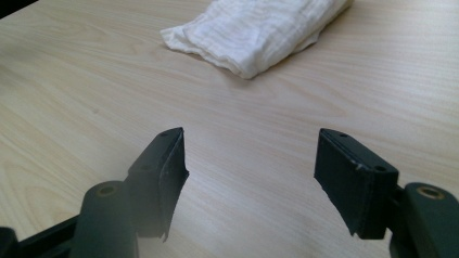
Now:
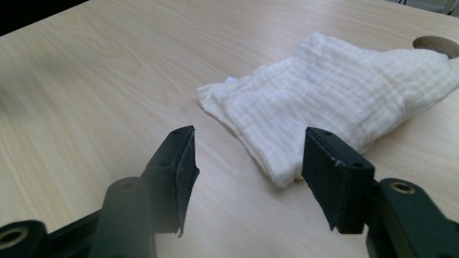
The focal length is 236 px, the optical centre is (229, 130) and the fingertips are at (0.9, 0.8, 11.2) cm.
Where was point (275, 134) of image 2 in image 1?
[235, 44]
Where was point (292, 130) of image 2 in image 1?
[248, 35]
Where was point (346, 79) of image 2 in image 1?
out of view
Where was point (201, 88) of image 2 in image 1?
[163, 31]
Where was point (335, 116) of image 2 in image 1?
[279, 12]
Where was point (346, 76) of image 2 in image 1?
out of view
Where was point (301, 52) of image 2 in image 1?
out of view
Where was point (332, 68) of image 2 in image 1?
out of view
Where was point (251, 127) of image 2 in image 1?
[213, 45]
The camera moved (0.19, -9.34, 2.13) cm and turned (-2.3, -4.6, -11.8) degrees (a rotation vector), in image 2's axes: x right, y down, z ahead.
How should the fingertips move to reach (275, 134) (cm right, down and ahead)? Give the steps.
Same point in image 1: (235, 44)
Lens distortion: small
With the camera's turn undone = (235, 44) rotated by (2.3, 4.6, 11.8) degrees = (273, 38)
Parallax in y = 38 - 134 = -96 px
Pixels from centre = 38 - 130 = -92 px
Depth = (focal length · move down - pixels from centre · move ahead) / parallax = (236 · (-9.34) - (-92) · 2.13) / (-96) = (-2204.24 - (-195.96)) / (-96) = -2008.28 / (-96) = 20.9 cm
Right of the camera = (x - centre x) · depth / focal length = (275 - 229) · 20.9 / 236 = 4.1 cm
Down from the camera = (y - centre y) · depth / focal length = (134 - 130) · 20.9 / 236 = 0.4 cm
From the fingertips = (right, down, depth) - fingertips = (4.1, 0.4, 20.9) - (0.9, 0.8, 11.2) = (3.2, -0.4, 9.7) cm
Between the fingers? no
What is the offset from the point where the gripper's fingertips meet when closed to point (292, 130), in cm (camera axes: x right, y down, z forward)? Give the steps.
Same point in image 1: (248, 35)
Lens distortion: small
With the camera's turn undone = (248, 35) rotated by (2.3, 4.6, 11.8) degrees = (288, 31)
Parallax in y = 31 - 130 = -99 px
Pixels from centre = 31 - 130 = -99 px
Depth = (focal length · move down - pixels from centre · move ahead) / parallax = (236 · (-9.34) - (-99) · 2.13) / (-99) = (-2204.24 - (-210.87)) / (-99) = -1993.37 / (-99) = 20.1 cm
Right of the camera = (x - centre x) · depth / focal length = (292 - 229) · 20.1 / 236 = 5.4 cm
Down from the camera = (y - centre y) · depth / focal length = (130 - 130) · 20.1 / 236 = 0.0 cm
From the fingertips = (right, down, depth) - fingertips = (5.4, 0.0, 20.1) - (0.9, 0.8, 11.2) = (4.5, -0.8, 8.9) cm
Between the fingers? no
